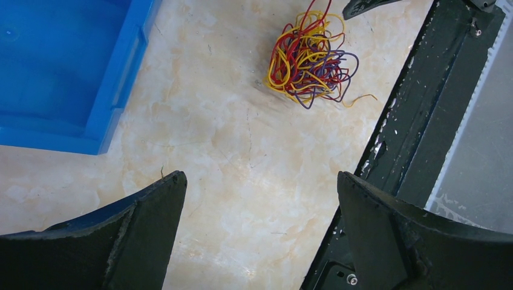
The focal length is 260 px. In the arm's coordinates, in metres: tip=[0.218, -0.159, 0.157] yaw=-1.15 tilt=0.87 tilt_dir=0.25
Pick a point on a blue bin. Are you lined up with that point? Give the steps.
Blue bin: pixel (74, 41)
Spot straight below the gripper: (234, 160)
Gap right in the image: about -0.155 m
Gap up in the image: about 0.116 m
Image right, in the arm's axes = (cos(yaw), sin(yaw)) = (cos(-1.15), sin(-1.15)) = (0.408, -0.913)
Image up, in the arm's axes = (-sin(yaw), cos(yaw)) = (0.913, 0.408)
Move = gap right * image right + gap up * image up = -0.155 * (0.408, -0.913) + 0.116 * (0.913, 0.408) = (0.043, 0.189) m
Goal = tip + move = (0.218, -0.159) + (0.043, 0.189) = (0.261, 0.030) m
Distance to move = sqrt(0.043^2 + 0.189^2) = 0.194 m
Lined up (within 0.02 m)? 0.194 >= 0.02, so no
